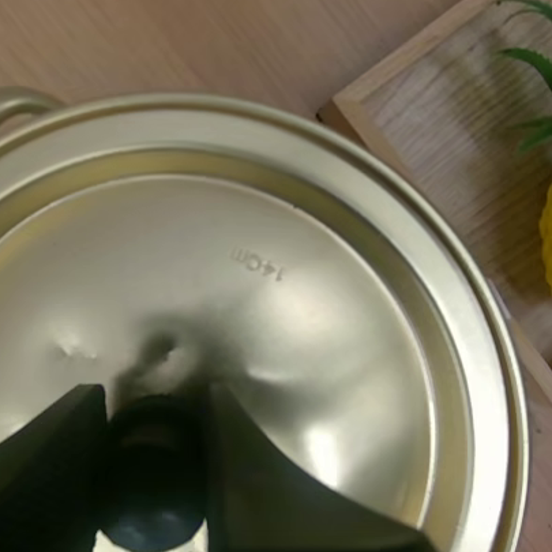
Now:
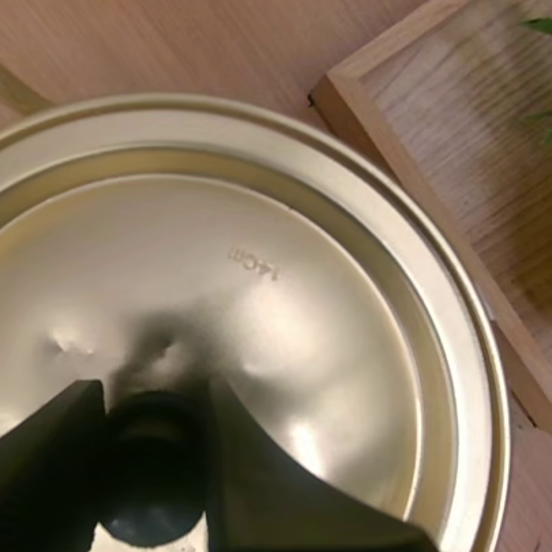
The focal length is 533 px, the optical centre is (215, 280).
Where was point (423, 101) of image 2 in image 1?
[415, 117]
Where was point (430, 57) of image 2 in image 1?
[420, 79]
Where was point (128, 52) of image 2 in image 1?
[161, 81]
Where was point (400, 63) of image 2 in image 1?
[395, 85]
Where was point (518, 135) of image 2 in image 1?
[498, 144]
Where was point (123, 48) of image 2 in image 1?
[156, 78]
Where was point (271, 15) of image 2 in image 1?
[283, 45]
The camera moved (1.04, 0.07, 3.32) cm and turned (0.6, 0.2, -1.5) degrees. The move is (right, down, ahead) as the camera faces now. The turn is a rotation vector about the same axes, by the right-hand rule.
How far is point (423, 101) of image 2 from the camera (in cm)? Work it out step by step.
Same point in image 1: (415, 117)
Lens distortion: small
With the camera's turn undone = (415, 117) rotated by (-0.6, -0.2, 1.5) degrees = (416, 129)
Parallax in y = 129 − 101 = 28 px
Pixels from centre = 129 − 280 = -151 px
Depth = (focal length × move down − pixels from centre × move ahead) ÷ parallax = (533 × 0.07 − (-151) × 3.32) ÷ 28 = (37.31 − (-501.32)) ÷ 28 = 538.63 ÷ 28 = 19.2 cm
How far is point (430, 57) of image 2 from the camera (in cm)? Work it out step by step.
Same point in image 1: (420, 79)
Lens distortion: small
With the camera's turn undone = (420, 79) rotated by (-0.6, -0.2, 1.5) degrees = (422, 91)
Parallax in y = 91 − 57 = 34 px
Pixels from centre = 91 − 280 = -189 px
Depth = (focal length × move down − pixels from centre × move ahead) ÷ parallax = (533 × 0.07 − (-189) × 3.32) ÷ 34 = (37.31 − (-627.48)) ÷ 34 = 664.79 ÷ 34 = 19.6 cm
